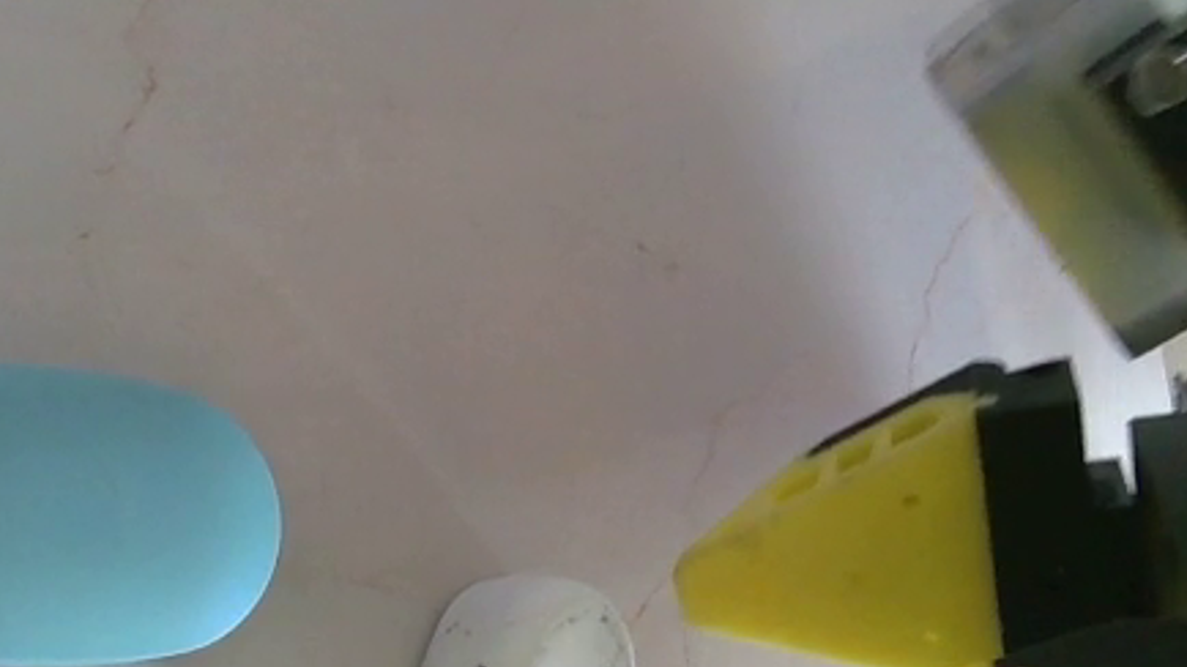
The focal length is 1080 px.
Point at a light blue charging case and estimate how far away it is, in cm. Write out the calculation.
Location: (20, 515)
Opposite edges: (47, 367), (47, 665)
Apparent size = 665 − 367 = 298 px
True size ≈ 4.0 cm
Depth = focal length × true size / apparent size = 1080 × 4.0 / 298 = 14.5 cm
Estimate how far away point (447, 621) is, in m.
0.217
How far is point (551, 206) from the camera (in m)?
0.253
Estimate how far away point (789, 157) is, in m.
0.330
